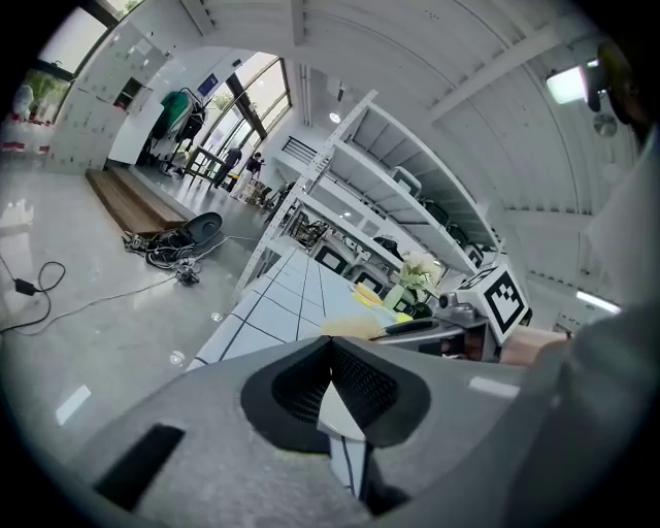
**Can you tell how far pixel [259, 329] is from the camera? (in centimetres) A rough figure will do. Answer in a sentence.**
From where the picture was taken, pixel [259, 329] is about 16 centimetres away.

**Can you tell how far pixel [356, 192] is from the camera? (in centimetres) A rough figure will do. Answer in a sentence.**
From where the picture was taken, pixel [356, 192] is about 151 centimetres away.

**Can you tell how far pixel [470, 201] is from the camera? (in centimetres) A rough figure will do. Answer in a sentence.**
From where the picture was taken, pixel [470, 201] is about 104 centimetres away.

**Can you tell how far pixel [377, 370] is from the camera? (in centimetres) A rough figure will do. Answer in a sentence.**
From where the picture was taken, pixel [377, 370] is about 6 centimetres away.

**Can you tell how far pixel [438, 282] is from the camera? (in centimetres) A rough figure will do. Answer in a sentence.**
From where the picture was taken, pixel [438, 282] is about 185 centimetres away.

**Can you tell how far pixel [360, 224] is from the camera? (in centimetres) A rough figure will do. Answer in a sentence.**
From where the picture was taken, pixel [360, 224] is about 694 centimetres away.

